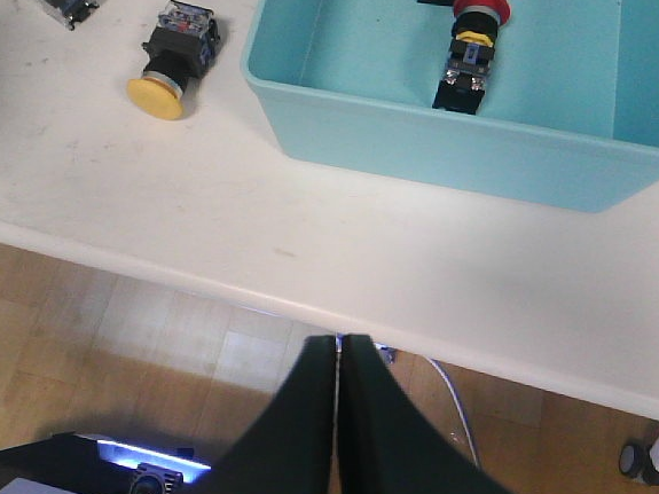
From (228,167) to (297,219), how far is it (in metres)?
0.062

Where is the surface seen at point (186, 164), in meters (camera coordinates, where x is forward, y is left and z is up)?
(0.394, 0.100, 0.057)

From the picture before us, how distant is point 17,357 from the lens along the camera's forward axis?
109.2 cm

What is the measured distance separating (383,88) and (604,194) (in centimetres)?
16.1

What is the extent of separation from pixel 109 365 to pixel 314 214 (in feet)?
2.843

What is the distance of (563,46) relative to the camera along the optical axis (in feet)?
1.311

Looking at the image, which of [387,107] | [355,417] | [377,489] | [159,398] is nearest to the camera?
[377,489]

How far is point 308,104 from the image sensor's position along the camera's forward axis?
0.299m

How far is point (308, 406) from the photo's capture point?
0.277 feet

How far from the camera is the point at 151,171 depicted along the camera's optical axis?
15.46 inches

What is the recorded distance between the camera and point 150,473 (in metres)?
0.953

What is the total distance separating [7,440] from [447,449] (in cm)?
117.9

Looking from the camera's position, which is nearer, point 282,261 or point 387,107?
point 387,107

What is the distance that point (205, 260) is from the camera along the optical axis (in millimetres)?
374

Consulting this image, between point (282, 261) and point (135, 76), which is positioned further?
point (135, 76)

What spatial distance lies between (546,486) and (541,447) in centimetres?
7.8

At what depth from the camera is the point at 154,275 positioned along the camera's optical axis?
0.377 m

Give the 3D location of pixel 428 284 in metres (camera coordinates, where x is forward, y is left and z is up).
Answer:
(0.364, -0.064, -0.024)

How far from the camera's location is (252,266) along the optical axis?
371 mm

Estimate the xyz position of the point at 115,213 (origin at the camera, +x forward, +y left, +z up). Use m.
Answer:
(0.384, 0.145, 0.022)

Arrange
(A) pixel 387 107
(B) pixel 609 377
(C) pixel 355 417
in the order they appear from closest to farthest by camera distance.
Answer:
(C) pixel 355 417, (A) pixel 387 107, (B) pixel 609 377

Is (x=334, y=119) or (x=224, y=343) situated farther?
(x=224, y=343)

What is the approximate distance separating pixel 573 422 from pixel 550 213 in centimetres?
105.3
